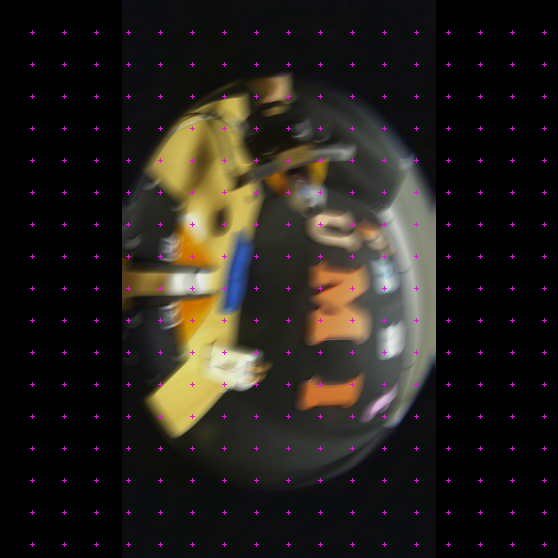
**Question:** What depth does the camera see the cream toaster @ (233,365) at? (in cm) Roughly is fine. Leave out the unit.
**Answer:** 30

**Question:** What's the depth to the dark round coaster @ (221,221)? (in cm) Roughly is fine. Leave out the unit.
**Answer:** 41

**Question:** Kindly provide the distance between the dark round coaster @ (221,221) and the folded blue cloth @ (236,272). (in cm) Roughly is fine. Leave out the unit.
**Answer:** 22

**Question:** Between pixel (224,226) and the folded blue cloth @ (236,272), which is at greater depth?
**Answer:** folded blue cloth @ (236,272)

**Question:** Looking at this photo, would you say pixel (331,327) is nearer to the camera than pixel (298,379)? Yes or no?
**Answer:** no

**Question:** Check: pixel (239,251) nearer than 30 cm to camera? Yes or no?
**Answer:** no

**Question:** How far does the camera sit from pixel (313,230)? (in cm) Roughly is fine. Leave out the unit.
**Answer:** 73

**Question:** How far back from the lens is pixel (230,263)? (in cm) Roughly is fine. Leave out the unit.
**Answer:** 52

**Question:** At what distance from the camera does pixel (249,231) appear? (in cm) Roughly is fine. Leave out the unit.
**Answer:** 75

